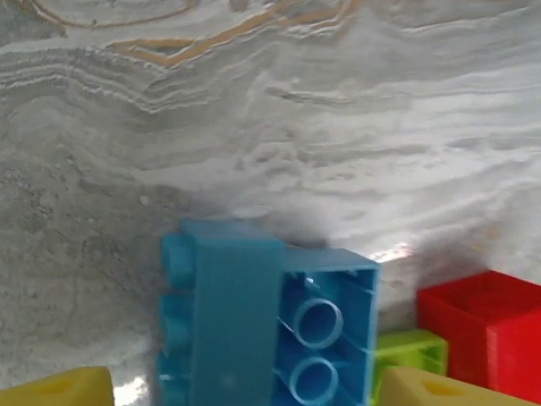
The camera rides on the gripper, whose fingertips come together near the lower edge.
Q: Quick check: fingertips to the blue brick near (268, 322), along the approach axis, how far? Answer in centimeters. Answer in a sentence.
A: In the gripper's forward direction, the gap from the tips to the blue brick near (268, 322) measures 1.1 cm.
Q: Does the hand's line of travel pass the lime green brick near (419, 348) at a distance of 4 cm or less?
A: No
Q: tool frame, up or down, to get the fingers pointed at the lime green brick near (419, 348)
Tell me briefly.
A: It's down.
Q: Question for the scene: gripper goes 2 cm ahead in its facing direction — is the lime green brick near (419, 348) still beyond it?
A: Yes
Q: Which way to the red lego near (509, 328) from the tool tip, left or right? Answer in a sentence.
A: Relative to the gripper, the red lego near (509, 328) is on the right.
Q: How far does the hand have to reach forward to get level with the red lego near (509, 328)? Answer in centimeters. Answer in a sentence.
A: Counting only the direction the gripper points, the red lego near (509, 328) is ahead of the jaw tips by 2.7 cm.
